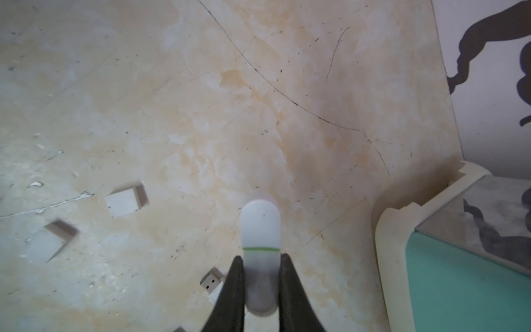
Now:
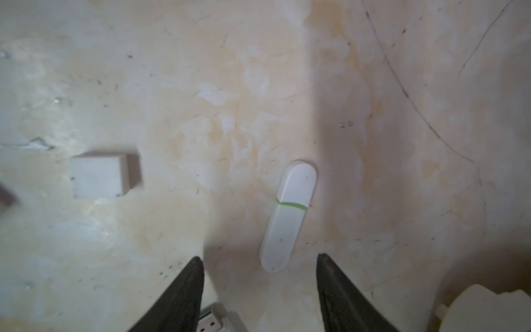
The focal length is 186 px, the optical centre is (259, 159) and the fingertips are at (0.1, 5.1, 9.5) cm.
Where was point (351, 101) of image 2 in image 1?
[262, 118]
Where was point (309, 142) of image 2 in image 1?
[243, 149]
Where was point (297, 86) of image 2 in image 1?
[226, 119]
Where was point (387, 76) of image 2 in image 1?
[280, 97]
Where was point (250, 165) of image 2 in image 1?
[211, 172]
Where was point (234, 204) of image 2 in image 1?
[207, 199]
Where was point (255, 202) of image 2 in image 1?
[220, 194]
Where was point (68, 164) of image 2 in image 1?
[105, 199]
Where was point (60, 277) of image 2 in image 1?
[110, 274]
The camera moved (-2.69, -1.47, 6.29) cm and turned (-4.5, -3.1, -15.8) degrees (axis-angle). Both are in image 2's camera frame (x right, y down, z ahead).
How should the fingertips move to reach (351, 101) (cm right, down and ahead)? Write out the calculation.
Match in image 1: (262, 118)
Lens distortion: small
Corrected for the turn = (262, 118) rotated by (4.5, 3.1, 15.8) degrees = (285, 106)
Disparity in x = 285 − 351 = -66 px
Pixels from centre = 285 − 259 = 26 px
Depth = (focal length × move right − pixels from centre × move ahead) ÷ disparity = (186 × (-2.69) − 26 × 6.29) ÷ (-66) = (-500.34 − 163.54) ÷ (-66) = -663.88 ÷ (-66) = 10.1 cm
Right of the camera = (x − centre x) × depth ÷ focal length = (351 − 259) × 10.1 ÷ 186 = 5.0 cm
Down from the camera = (y − centre y) × depth ÷ focal length = (101 − 159) × 10.1 ÷ 186 = -3.1 cm
Offset = (right, down, depth) − fingertips = (5.0, -3.1, 10.1) − (0.1, 5.1, 9.5) = (4.9, -8.2, 0.6) cm
Between the fingers? no
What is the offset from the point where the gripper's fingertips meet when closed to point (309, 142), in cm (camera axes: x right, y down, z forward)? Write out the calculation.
Match in image 1: (243, 149)
Lens distortion: small
Corrected for the turn = (243, 149) rotated by (4.5, 3.1, 15.8) degrees = (258, 132)
Disparity in x = 258 − 309 = -51 px
Pixels from centre = 258 − 259 = -1 px
Depth = (focal length × move right − pixels from centre × move ahead) ÷ disparity = (186 × (-2.69) − (-1) × 6.29) ÷ (-51) = (-500.34 − (-6.29)) ÷ (-51) = -494.05 ÷ (-51) = 9.7 cm
Right of the camera = (x − centre x) × depth ÷ focal length = (309 − 259) × 9.7 ÷ 186 = 2.6 cm
Down from the camera = (y − centre y) × depth ÷ focal length = (142 − 159) × 9.7 ÷ 186 = -0.9 cm
Offset = (right, down, depth) − fingertips = (2.6, -0.9, 9.7) − (0.1, 5.1, 9.5) = (2.5, -6.0, 0.2) cm
Between the fingers? no
